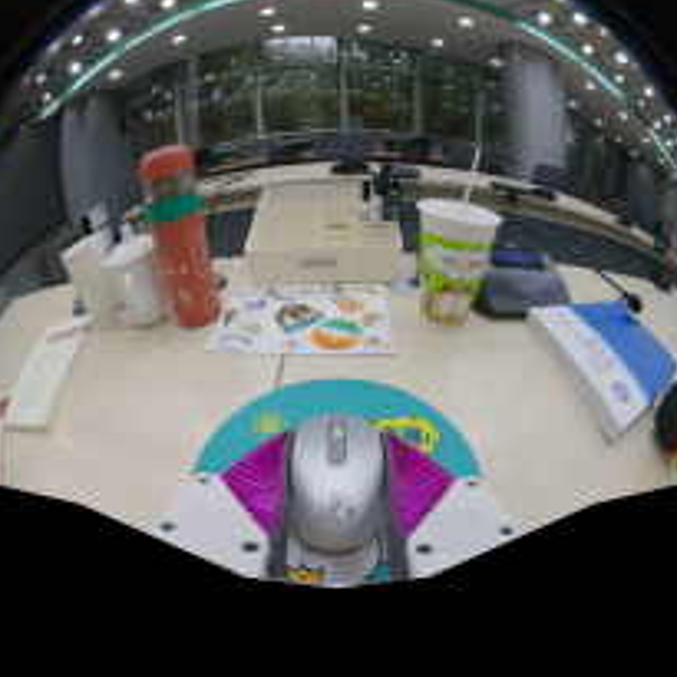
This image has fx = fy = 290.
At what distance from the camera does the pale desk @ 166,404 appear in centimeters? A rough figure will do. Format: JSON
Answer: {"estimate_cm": 24}
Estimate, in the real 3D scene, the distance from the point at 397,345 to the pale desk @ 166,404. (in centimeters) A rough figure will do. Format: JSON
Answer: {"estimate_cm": 25}
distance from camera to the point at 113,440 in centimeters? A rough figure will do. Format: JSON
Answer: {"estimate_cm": 20}
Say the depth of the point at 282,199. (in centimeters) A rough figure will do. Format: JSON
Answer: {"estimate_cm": 44}
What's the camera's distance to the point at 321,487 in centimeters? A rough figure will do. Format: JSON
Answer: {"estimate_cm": 11}
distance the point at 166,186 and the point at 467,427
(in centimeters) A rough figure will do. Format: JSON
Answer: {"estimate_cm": 37}
